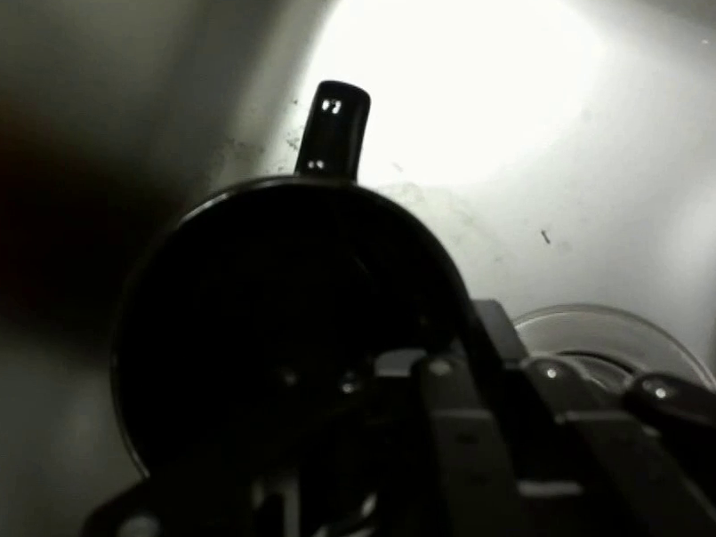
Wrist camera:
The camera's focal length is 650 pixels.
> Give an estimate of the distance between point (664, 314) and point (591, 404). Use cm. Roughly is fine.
17 centimetres
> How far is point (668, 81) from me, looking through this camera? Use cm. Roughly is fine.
27 centimetres
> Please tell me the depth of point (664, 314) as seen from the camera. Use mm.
261 millimetres
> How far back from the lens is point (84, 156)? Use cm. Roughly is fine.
20 centimetres
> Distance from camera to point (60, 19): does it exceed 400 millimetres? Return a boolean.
false
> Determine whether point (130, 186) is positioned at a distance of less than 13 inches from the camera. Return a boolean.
true
